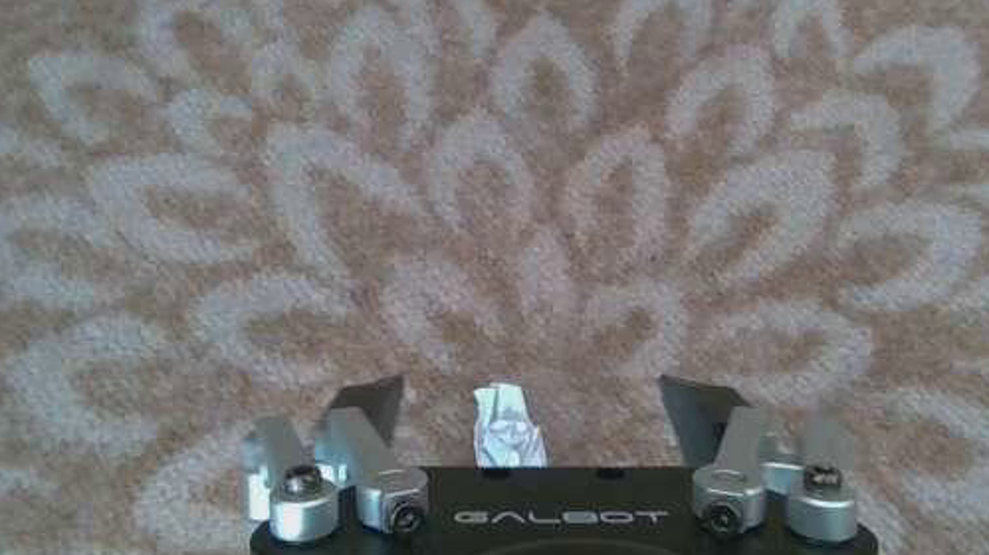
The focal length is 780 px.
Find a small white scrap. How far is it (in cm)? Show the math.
Location: (510, 425)
Edge pixels: (473, 427), (535, 425)
Span in the image = √((535 - 473)² + (427 - 425)²) = 62 px
Actual span ≈ 1.9 cm
Depth = focal length × actual span / span in the image = 780 × 1.9 / 62 = 23.9 cm
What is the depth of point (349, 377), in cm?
23.8
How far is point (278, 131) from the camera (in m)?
0.279
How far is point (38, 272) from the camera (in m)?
0.249
